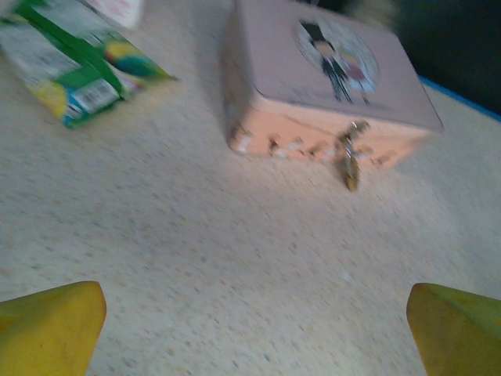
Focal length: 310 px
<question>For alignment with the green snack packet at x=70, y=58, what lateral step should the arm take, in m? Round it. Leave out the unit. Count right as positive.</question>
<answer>-0.17</answer>
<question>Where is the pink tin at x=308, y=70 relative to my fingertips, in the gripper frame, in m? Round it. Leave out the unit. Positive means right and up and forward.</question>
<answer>0.05, 0.04, 0.27</answer>
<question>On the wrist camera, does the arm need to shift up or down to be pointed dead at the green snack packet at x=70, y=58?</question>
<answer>up</answer>
